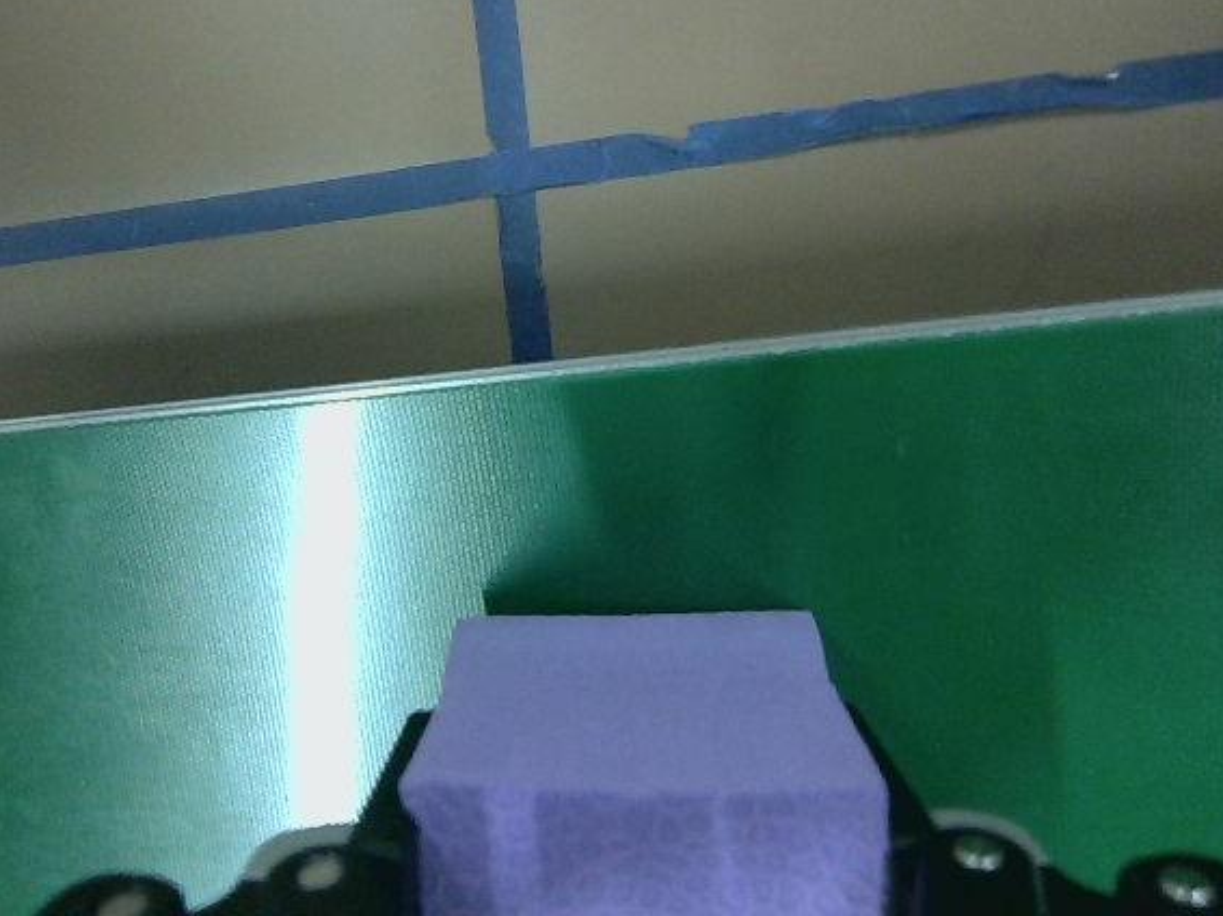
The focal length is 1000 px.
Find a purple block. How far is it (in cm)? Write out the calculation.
Location: (647, 733)
Edge pixels: (411, 763), (876, 763)
Size in the image = 876 − 411 = 465 px
True size ≈ 6.1 cm
Distance from the camera = focal length × true size / size in the image = 1000 × 6.1 / 465 = 13.1 cm
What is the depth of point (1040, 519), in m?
0.160
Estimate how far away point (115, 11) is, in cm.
24.9
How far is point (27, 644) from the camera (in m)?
0.197
